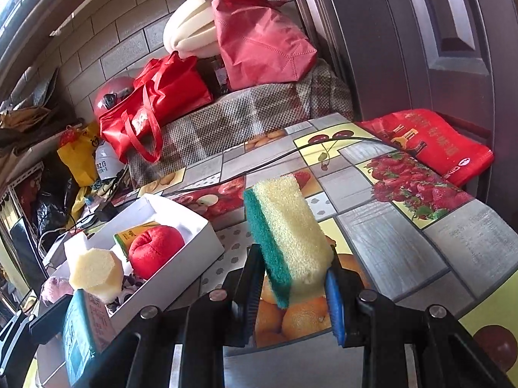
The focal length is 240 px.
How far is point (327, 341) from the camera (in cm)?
13.5
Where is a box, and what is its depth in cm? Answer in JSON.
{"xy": [203, 247], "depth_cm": 22.4}
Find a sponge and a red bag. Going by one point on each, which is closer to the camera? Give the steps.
Sponge: at (298, 254), depth ~ 9.7 cm
Red bag: at (262, 47), depth ~ 53.2 cm
Compare the depths: 9.7 < 53.2
Closer: sponge
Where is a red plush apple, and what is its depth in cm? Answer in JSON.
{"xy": [154, 247], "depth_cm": 20.9}
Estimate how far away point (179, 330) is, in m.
0.07
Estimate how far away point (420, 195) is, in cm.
22.0
